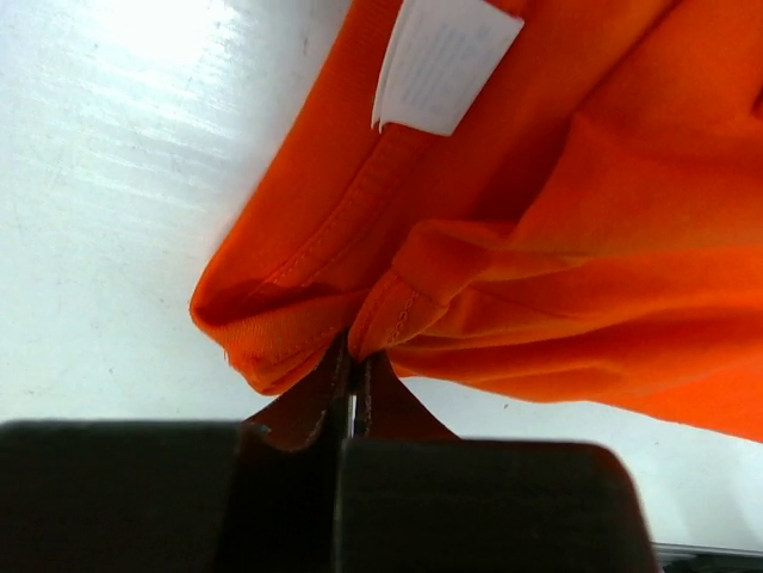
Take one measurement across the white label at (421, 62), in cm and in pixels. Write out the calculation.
Physical span ≈ 2.1 cm
Opposite edges: (386, 49), (482, 84)
Apparent span = √((482 − 386)² + (84 − 49)²) = 102 px
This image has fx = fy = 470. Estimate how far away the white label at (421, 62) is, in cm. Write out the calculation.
Distance from the camera = focal length × physical span / apparent span = 470 × 2.1 / 102 = 9.7 cm
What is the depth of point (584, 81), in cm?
9.7
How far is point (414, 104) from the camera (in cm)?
9.7
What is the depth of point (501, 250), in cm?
11.8
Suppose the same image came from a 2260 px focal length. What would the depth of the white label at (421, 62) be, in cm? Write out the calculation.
Distance from the camera = focal length × physical span / apparent span = 2260 × 2.1 / 102 = 46.5 cm
